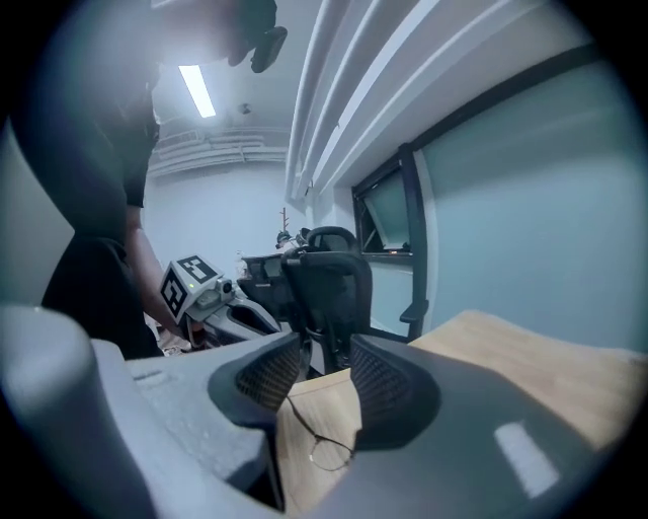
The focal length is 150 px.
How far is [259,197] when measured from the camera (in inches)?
96.45

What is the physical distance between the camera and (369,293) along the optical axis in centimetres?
41.4

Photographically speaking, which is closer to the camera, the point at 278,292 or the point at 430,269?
the point at 278,292

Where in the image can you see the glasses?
(324,450)

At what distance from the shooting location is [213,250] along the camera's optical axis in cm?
221.3

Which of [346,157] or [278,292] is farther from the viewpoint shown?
[346,157]

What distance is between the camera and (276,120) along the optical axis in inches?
75.27

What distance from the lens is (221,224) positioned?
2250 mm

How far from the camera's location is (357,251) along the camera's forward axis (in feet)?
1.764

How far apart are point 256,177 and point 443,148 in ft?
8.964

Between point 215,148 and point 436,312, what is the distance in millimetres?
3547

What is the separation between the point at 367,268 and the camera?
39.3 centimetres

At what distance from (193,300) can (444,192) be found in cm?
129.2

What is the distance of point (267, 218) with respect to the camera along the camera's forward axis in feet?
8.194

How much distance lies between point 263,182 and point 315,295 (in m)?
2.586

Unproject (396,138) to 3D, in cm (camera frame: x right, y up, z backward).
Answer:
(51.7, 88.2, -89.1)

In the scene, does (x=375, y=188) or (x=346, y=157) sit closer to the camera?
(x=346, y=157)

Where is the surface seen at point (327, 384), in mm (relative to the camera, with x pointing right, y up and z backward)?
(4, -276, -279)
